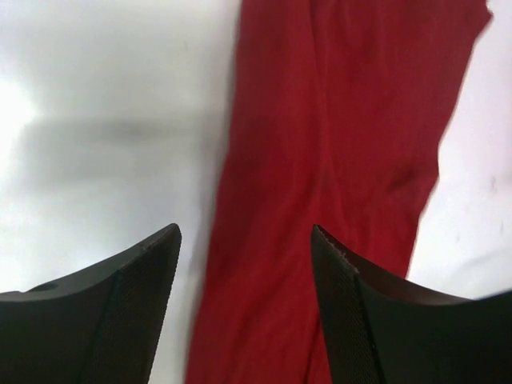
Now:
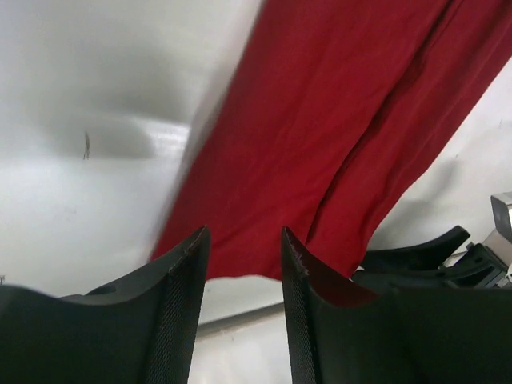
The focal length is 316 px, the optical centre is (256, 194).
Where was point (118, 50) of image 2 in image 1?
out of view
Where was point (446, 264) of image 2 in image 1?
out of view
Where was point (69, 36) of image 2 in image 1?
out of view
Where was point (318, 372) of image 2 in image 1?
on the gripper
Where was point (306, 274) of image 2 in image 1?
on the gripper
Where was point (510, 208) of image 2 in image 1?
out of view
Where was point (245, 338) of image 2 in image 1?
out of view
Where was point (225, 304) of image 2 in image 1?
out of view
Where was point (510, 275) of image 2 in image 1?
out of view
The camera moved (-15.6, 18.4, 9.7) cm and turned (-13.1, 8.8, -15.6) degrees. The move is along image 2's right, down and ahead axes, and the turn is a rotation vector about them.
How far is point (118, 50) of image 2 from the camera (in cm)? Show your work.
In image 1: out of view, so can't triangulate
Depth by eye ≈ 12.5 cm
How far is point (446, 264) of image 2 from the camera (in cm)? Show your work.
In image 1: out of view, so can't triangulate
Depth by eye ≈ 34.5 cm
